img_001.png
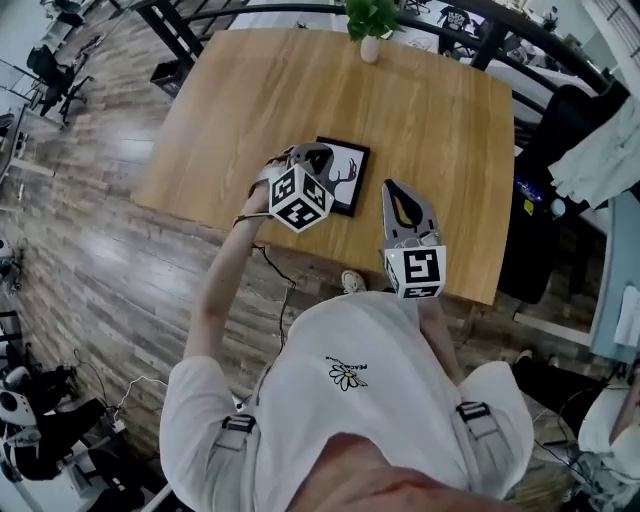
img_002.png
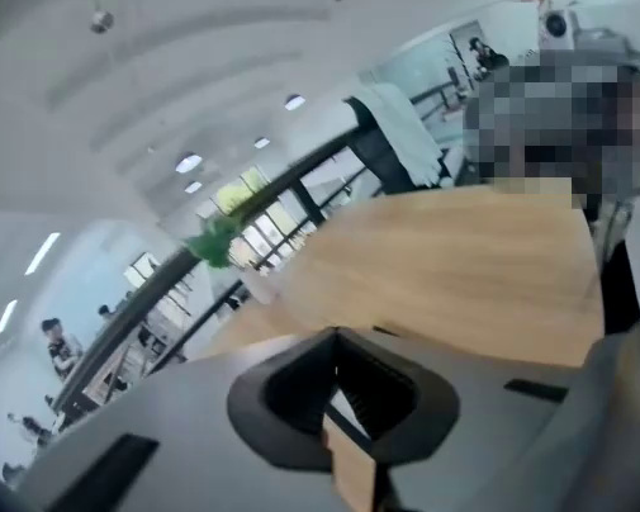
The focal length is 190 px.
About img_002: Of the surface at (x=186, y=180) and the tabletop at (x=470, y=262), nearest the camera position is the tabletop at (x=470, y=262).
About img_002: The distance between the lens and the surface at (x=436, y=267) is 13 in.
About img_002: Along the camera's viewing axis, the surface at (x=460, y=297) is 10 in out.
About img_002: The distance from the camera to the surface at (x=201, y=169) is 194 in.
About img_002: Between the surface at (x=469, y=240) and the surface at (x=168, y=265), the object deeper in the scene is the surface at (x=168, y=265).
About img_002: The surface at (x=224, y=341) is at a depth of 20 in.
